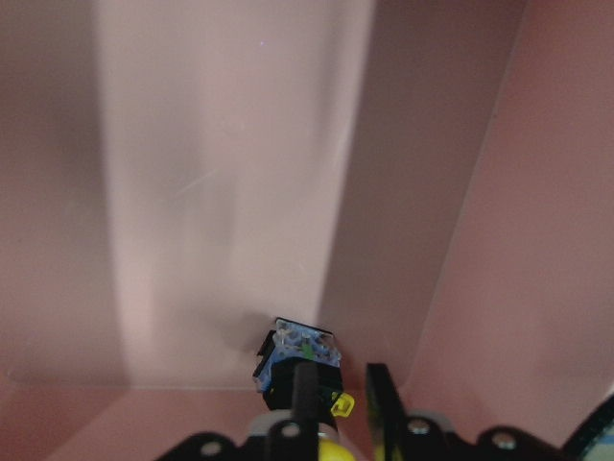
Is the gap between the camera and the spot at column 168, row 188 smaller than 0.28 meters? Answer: Yep
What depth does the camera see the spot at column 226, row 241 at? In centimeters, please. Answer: About 19.9 centimeters.
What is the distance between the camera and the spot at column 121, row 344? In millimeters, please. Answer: It's 219 millimeters away.
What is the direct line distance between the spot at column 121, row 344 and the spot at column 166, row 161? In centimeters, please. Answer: Best guess: 9.9 centimeters.
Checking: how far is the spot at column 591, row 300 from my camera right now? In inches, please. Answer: It's about 5.5 inches away.
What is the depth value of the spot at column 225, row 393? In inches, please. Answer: Depth: 9.4 inches.
